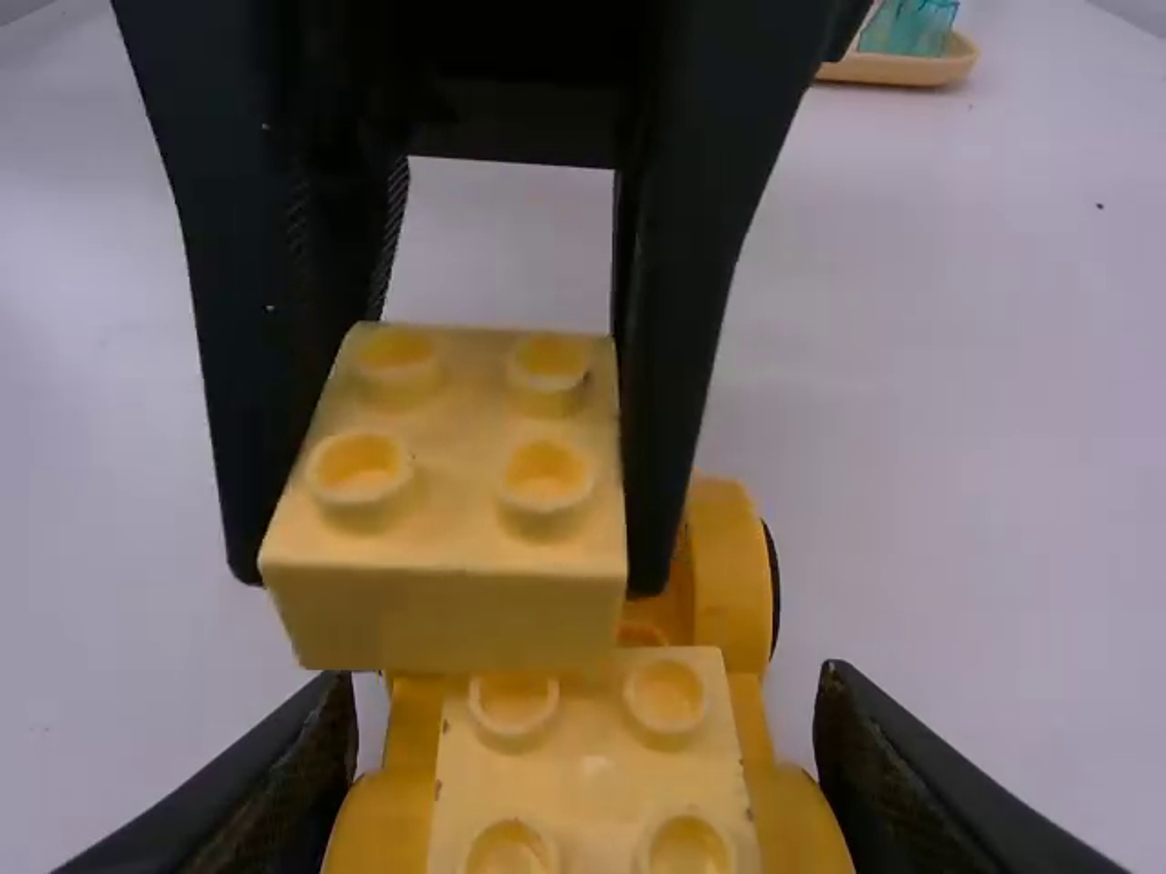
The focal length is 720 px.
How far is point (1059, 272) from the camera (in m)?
0.230
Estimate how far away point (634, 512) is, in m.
0.070
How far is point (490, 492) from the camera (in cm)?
6.7
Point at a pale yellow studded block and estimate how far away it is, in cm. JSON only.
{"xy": [447, 528], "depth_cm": 6.4}
